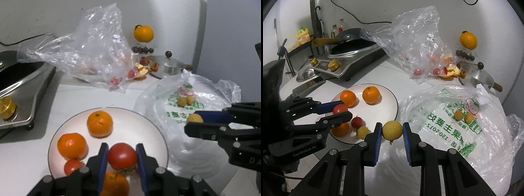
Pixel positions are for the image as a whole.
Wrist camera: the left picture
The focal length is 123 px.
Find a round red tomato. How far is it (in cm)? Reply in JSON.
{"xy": [122, 156], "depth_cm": 10.6}
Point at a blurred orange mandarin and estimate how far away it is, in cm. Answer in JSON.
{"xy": [115, 189], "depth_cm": 11.4}
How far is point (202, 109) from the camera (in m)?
0.308
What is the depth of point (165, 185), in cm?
6.2
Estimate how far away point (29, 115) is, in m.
0.161
